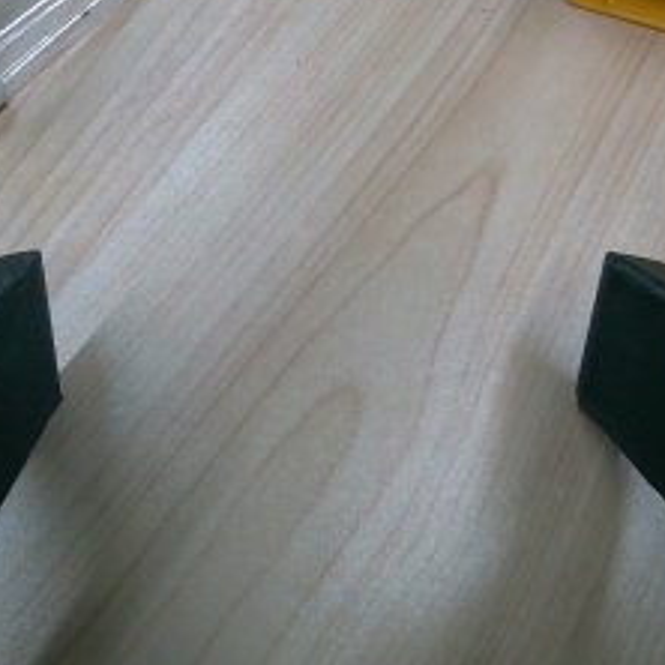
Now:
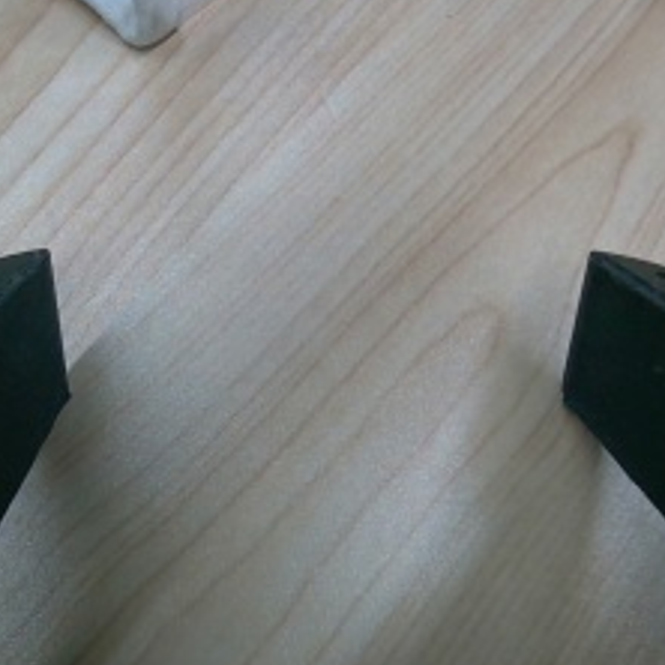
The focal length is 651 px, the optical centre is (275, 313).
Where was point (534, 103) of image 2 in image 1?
[390, 151]
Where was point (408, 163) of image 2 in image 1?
[257, 233]
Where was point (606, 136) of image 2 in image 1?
[467, 181]
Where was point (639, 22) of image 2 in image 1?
[499, 51]
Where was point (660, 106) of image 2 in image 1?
[523, 142]
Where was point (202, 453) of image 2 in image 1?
[37, 590]
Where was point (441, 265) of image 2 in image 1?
[293, 345]
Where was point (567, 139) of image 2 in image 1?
[426, 189]
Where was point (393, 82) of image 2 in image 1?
[240, 142]
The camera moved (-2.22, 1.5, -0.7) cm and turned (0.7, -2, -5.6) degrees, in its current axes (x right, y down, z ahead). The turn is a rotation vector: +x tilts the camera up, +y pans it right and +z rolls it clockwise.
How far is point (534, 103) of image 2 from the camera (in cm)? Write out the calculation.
Match in image 1: (390, 151)
Lens distortion: small
Corrected for the turn = (390, 151) rotated by (-0.7, 2, 5.6) degrees = (428, 171)
Disparity in x = 428 − 534 = -106 px
Pixels from centre = 428 − 275 = 153 px
Depth = (focal length × move right − pixels from centre × move ahead) / disparity = (651 × (-2.22) − 153 × (-0.7)) / (-106) = (-1445.22 − (-107.1)) / (-106) = -1338.12 / (-106) = 12.6 cm
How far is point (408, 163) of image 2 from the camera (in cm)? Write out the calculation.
Match in image 1: (257, 233)
Lens distortion: small
Corrected for the turn = (257, 233) rotated by (-0.7, 2, 5.6) degrees = (287, 241)
Disparity in x = 287 − 408 = -121 px
Pixels from centre = 287 − 275 = 12 px
Depth = (focal length × move right − pixels from centre × move ahead) / disparity = (651 × (-2.22) − 12 × (-0.7)) / (-121) = (-1445.22 − (-8.4)) / (-121) = -1436.82 / (-121) = 11.9 cm
